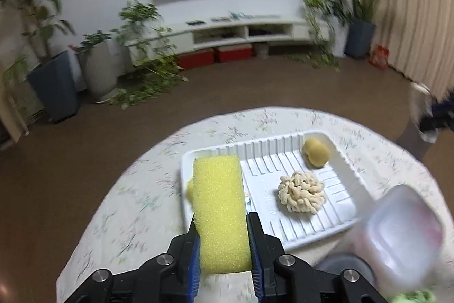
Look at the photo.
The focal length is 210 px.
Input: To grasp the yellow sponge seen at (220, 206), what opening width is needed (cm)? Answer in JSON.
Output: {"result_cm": 2.6}
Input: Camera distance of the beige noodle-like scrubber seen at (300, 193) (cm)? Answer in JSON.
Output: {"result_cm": 27.7}
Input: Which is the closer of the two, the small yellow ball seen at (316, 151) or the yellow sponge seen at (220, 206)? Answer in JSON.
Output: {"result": "yellow sponge"}
